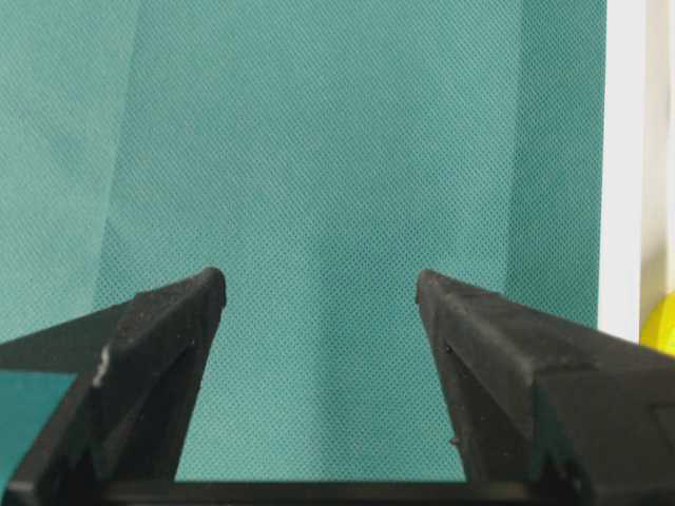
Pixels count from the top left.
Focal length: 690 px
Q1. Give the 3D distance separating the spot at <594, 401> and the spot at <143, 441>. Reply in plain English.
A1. About 76 millimeters, straight-line.

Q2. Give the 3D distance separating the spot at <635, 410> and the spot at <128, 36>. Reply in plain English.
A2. About 192 millimeters, straight-line.

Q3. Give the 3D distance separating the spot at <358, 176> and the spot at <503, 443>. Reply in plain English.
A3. About 118 millimeters, straight-line.

